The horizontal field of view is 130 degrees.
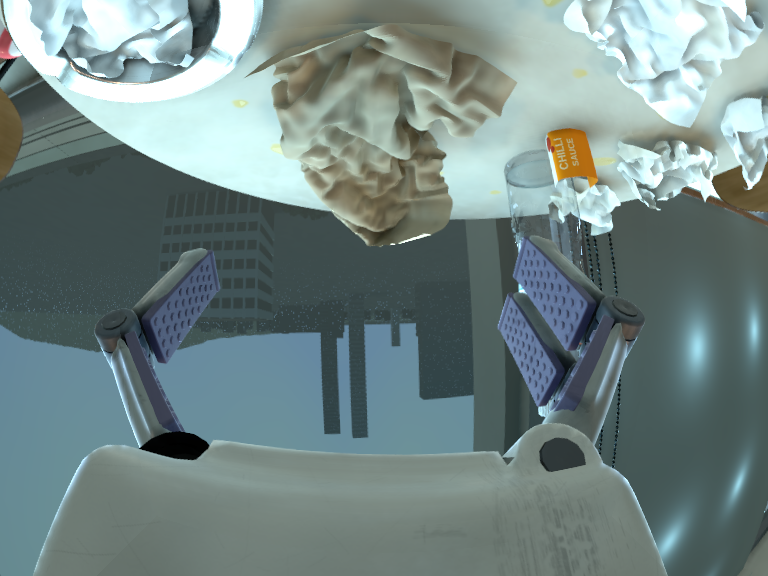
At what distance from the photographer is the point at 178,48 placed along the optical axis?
0.106m

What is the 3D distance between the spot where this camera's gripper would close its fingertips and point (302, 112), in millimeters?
88

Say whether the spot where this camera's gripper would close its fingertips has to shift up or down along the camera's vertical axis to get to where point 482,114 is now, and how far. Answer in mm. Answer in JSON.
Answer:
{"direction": "up", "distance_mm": 91}

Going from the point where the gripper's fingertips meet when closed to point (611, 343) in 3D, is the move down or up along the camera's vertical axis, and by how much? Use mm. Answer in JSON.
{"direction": "down", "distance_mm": 18}

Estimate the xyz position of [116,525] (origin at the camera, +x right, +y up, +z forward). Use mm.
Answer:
(-30, -27, 23)

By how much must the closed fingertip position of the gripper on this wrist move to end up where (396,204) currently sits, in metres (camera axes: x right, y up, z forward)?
(0.019, 0.066, 0.151)

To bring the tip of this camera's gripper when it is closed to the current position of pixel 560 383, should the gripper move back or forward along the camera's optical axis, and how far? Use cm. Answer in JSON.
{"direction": "back", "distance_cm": 2.7}

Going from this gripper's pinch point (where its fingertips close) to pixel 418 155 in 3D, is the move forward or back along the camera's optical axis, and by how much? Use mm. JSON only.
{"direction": "forward", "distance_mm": 114}

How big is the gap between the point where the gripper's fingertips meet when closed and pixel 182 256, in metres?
0.072

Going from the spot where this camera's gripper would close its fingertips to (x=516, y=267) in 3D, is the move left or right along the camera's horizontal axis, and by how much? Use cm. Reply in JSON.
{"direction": "right", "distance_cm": 6.1}

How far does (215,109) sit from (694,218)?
97.8 cm

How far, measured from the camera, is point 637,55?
0.361ft

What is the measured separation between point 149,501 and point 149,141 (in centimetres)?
27.4

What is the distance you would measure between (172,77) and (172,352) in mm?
139

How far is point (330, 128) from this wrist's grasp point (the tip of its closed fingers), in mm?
97

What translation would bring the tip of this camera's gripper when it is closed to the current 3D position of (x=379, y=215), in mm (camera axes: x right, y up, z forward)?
(4, 57, 152)

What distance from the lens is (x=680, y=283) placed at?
54.1 centimetres

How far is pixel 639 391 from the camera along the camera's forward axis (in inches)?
19.42

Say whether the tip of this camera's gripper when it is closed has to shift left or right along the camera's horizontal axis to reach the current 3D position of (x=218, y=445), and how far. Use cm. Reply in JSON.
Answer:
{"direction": "left", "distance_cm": 1.6}

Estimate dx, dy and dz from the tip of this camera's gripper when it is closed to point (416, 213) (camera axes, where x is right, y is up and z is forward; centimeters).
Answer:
(3.5, 5.6, 14.2)
